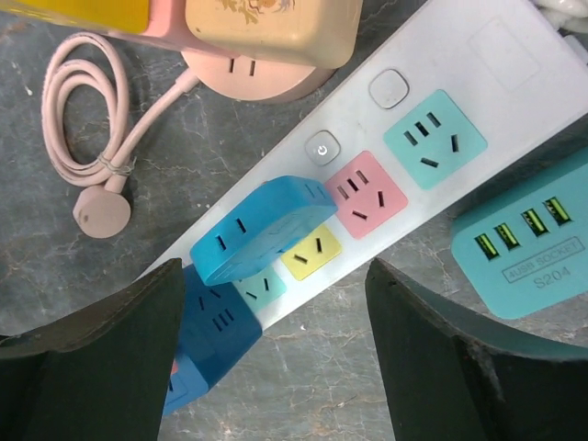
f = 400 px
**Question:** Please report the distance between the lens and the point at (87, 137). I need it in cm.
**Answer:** 29.7 cm

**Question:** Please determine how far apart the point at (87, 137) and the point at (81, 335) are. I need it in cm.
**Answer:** 26.4 cm

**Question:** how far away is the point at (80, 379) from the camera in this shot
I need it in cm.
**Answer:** 6.9 cm

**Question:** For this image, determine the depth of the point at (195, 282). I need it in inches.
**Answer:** 8.5 in

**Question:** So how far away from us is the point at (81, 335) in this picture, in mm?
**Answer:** 76 mm

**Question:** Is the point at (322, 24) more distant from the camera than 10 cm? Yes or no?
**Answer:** Yes

